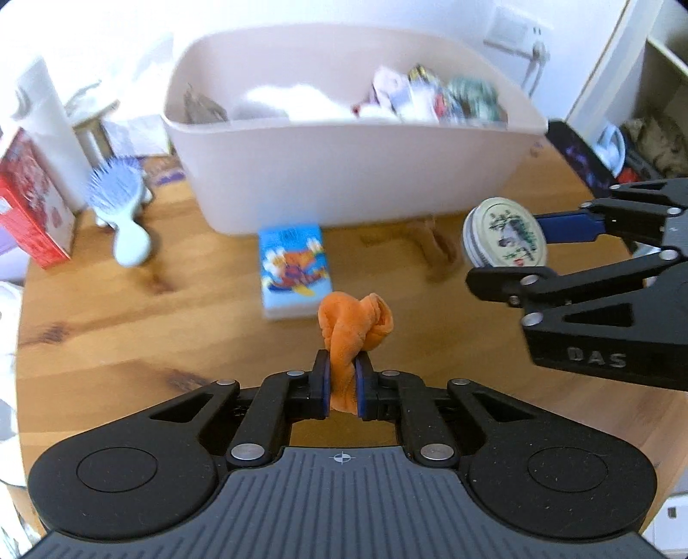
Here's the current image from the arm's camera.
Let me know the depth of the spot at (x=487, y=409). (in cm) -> 8.3
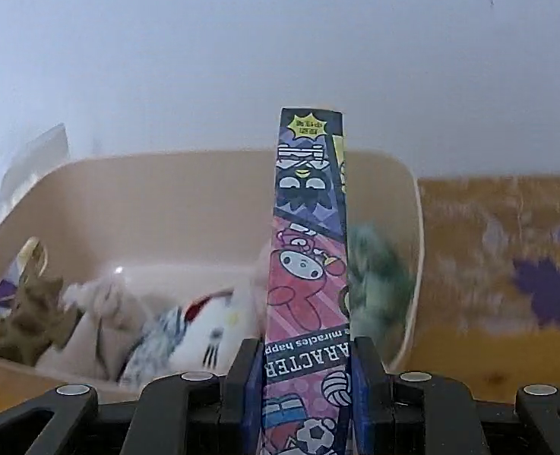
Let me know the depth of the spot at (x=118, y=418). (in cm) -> 8.9
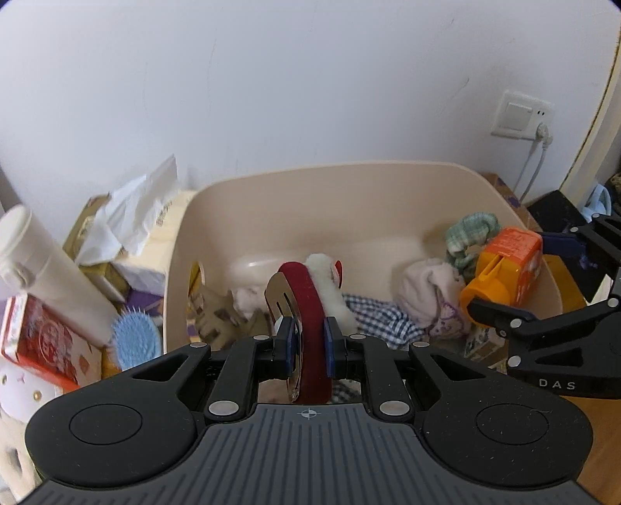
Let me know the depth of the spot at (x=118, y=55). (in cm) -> 21.1
